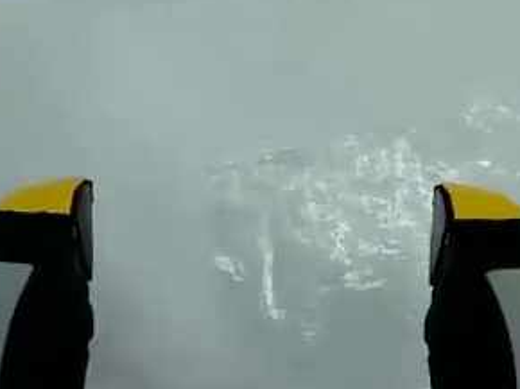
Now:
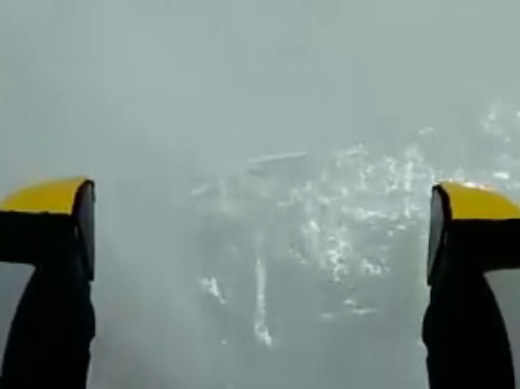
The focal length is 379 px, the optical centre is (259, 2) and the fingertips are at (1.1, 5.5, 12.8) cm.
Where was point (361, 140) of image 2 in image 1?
[355, 133]
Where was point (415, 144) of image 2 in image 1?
[403, 136]
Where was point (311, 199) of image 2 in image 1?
[309, 186]
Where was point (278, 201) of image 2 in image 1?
[280, 187]
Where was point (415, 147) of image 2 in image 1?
[403, 139]
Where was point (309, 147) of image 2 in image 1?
[308, 141]
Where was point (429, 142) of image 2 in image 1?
[416, 134]
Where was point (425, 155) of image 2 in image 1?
[412, 144]
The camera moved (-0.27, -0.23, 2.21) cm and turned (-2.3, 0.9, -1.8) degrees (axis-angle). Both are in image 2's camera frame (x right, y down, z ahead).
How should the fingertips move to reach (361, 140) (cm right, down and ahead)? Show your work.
In image 1: (355, 133)
Lens distortion: noticeable, but triangulation still works here
Corrected for the turn = (355, 133) rotated by (2.3, -0.9, 1.8) degrees = (344, 119)
Disparity in y = 119 - 140 = -21 px
Pixels from centre = 119 - 2 = 117 px
Depth = (focal length × move down - pixels from centre × move ahead) / disparity = (379 × (-0.23) - 117 × 2.21) / (-21) = (-87.17 - 258.57) / (-21) = -345.74 / (-21) = 16.5 cm
Right of the camera ≈ 4.8 cm
Down from the camera ≈ 6.5 cm
Offset = (right, down, depth) - fingertips = (4.8, 6.5, 16.5) - (1.1, 5.5, 12.8) = (3.7, 1.0, 3.7) cm
Between the fingers? no
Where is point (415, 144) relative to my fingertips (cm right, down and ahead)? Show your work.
In image 1: (403, 136)
Lens distortion: noticeable, but triangulation still works here
Corrected for the turn = (403, 136) rotated by (2.3, -0.9, 1.8) degrees = (390, 123)
Disparity in x = 390 - 415 = -25 px
Pixels from centre = 390 - 259 = 131 px
Depth = (focal length × move right - pixels from centre × move ahead) / disparity = (379 × (-0.27) - 131 × 2.21) / (-25) = (-102.33 - 289.51) / (-25) = -391.84 / (-25) = 15.7 cm
Right of the camera ≈ 7.3 cm
Down from the camera ≈ 6.6 cm
Offset = (right, down, depth) - fingertips = (7.3, 6.6, 15.7) - (1.1, 5.5, 12.8) = (6.2, 1.1, 2.9) cm
Between the fingers? no
